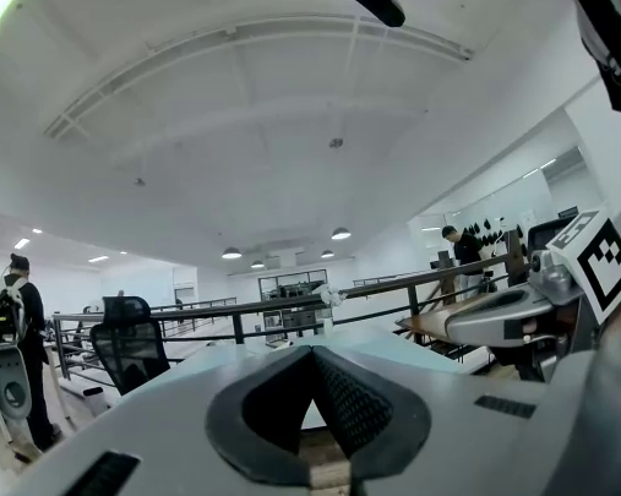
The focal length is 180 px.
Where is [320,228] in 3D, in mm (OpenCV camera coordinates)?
(307, -620, 5783)

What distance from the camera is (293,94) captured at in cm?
215.7

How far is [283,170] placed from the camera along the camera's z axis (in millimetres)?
3464

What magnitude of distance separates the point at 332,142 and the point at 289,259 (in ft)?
15.168

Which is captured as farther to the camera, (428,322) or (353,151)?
(353,151)

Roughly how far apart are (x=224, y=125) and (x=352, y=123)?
1977 mm

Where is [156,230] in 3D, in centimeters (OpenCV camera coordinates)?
(-321.9, -39.0, 321.7)

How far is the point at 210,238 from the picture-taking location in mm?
4919

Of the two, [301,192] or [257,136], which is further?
[301,192]

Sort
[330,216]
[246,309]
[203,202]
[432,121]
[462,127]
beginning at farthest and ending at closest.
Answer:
[330,216]
[203,202]
[432,121]
[462,127]
[246,309]

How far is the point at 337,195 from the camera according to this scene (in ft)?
14.197

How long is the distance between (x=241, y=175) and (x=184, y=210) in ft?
5.552

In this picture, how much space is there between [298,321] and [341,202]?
5.380m

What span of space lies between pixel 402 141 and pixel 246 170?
3.001 meters

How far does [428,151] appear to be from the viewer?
2.728 m

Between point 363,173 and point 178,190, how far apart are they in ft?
12.639

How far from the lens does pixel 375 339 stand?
2.881 ft

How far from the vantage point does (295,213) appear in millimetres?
4896

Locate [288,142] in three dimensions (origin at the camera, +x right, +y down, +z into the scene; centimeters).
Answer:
(-37.5, -178.7, 289.6)

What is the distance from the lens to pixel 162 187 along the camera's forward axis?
9.866 ft

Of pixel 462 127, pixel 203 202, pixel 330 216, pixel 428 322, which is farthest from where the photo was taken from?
pixel 330 216

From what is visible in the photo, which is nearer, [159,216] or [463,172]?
[463,172]

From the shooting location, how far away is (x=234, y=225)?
493.3cm
